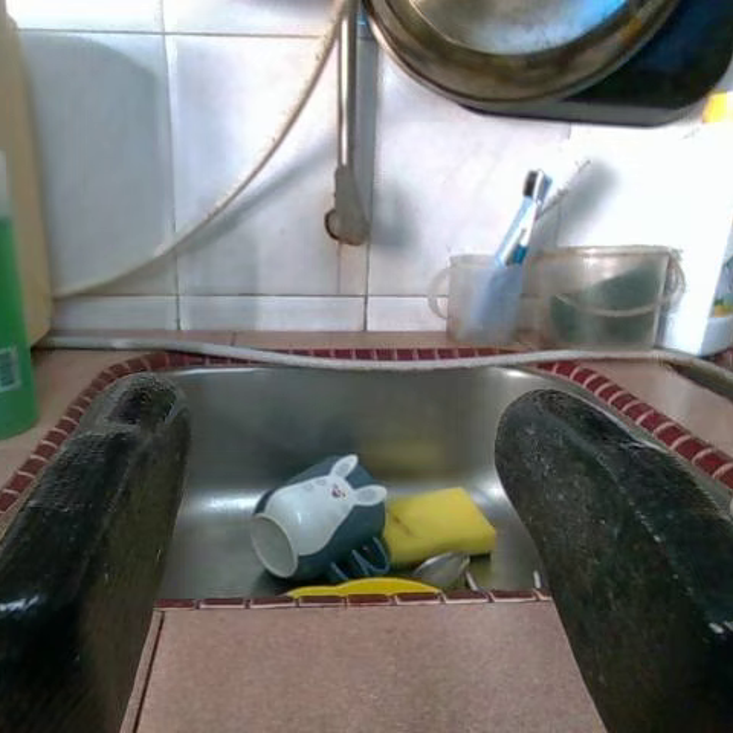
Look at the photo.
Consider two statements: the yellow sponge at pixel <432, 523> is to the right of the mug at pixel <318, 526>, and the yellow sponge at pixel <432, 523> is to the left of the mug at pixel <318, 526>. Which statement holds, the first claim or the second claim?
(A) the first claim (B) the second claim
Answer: A
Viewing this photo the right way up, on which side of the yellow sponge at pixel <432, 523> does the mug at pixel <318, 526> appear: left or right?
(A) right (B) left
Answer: B
